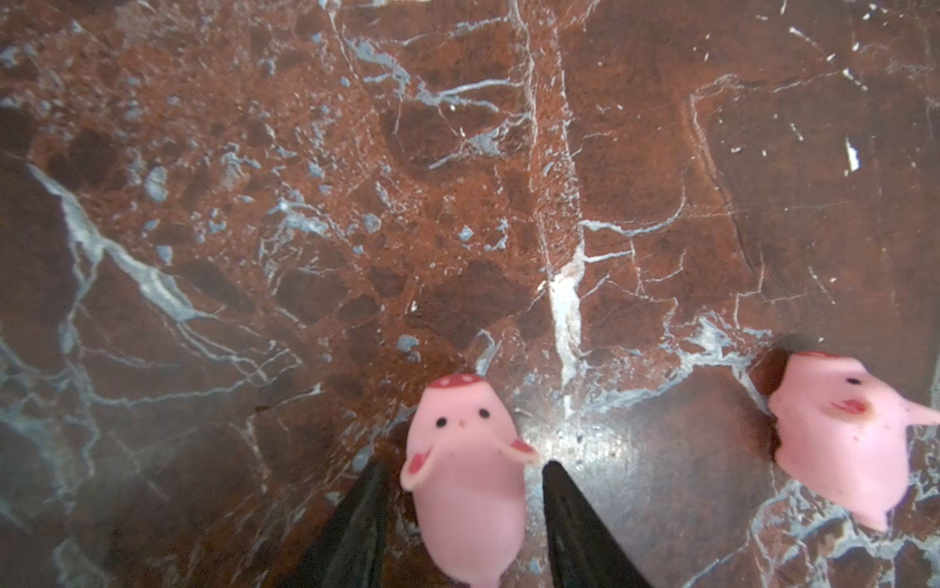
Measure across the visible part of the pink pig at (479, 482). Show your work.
True size ≈ 3.2 cm
Opposite edges: (403, 468), (524, 491)
Apparent size = sqrt((524 - 403)^2 + (491 - 468)^2) = 123 px
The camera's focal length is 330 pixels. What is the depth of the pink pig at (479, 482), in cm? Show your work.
Distance = focal length * true size / apparent size = 330 * 3.2 / 123 = 8.6 cm
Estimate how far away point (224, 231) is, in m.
0.097
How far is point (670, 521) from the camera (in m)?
0.117
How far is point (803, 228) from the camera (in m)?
0.131
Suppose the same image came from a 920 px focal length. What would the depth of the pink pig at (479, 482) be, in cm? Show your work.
Distance = focal length * true size / apparent size = 920 * 3.2 / 123 = 23.9 cm
